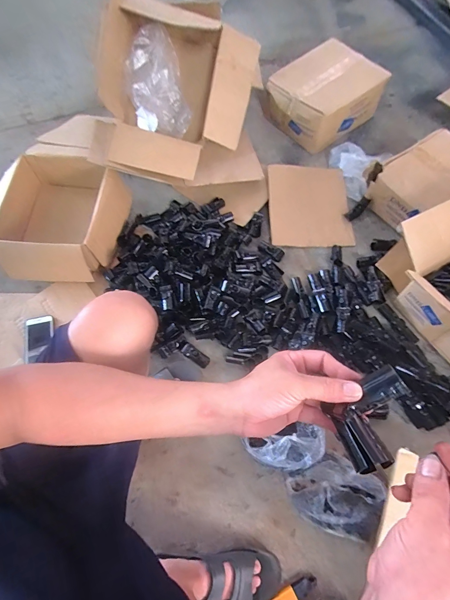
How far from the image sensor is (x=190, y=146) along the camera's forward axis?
0.999 metres

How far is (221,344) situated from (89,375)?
0.540m

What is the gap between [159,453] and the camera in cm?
73.9

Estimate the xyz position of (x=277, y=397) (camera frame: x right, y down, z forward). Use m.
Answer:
(0.052, 0.100, 0.313)

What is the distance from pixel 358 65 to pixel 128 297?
127.1cm

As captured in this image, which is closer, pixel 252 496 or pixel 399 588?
pixel 399 588

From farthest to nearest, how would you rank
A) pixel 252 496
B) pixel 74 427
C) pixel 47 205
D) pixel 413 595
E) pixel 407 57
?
pixel 407 57 → pixel 47 205 → pixel 252 496 → pixel 74 427 → pixel 413 595

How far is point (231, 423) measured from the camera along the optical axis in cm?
32.5

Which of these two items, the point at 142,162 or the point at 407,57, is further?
the point at 407,57

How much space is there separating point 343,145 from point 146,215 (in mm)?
726

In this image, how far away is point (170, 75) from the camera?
3.356 feet

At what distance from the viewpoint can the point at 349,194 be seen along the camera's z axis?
1.128 m

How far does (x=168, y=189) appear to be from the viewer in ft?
3.378

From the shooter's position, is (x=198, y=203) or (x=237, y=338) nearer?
(x=237, y=338)

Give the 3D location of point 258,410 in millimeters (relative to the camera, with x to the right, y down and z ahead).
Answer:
(34, 114, 316)

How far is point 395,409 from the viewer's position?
77.6 cm

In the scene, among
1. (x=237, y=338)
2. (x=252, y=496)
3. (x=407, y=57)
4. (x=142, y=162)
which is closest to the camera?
(x=252, y=496)

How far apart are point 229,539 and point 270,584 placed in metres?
0.113

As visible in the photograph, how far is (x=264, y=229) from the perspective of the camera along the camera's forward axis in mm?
1021

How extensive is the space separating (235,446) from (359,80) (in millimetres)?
1263

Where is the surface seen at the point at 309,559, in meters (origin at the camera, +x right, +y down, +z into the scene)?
(0.180, 0.560, 0.645)

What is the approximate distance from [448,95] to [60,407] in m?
1.521

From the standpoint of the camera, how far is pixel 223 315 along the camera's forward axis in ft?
2.835
